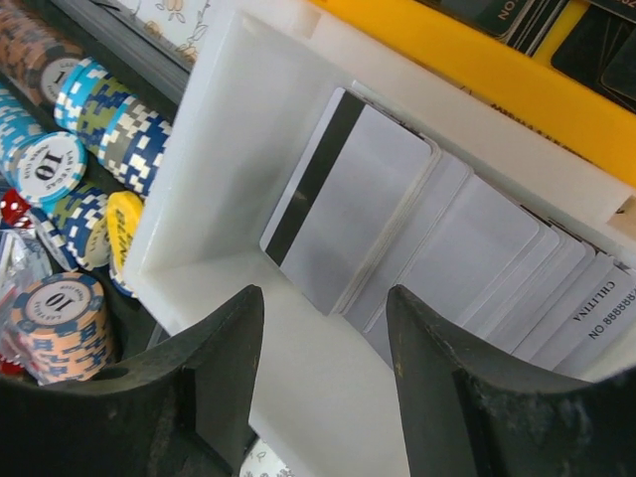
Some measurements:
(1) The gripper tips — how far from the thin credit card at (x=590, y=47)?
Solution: 12.1 centimeters.
